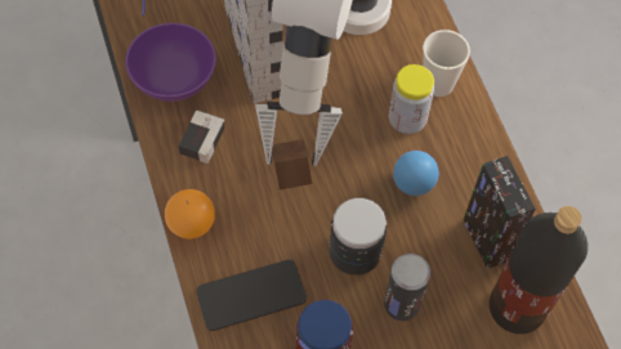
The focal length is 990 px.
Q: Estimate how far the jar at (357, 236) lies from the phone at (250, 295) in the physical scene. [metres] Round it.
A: about 0.2 m
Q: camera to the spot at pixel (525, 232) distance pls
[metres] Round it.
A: about 1.2 m
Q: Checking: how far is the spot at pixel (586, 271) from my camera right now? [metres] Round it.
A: about 2.3 m
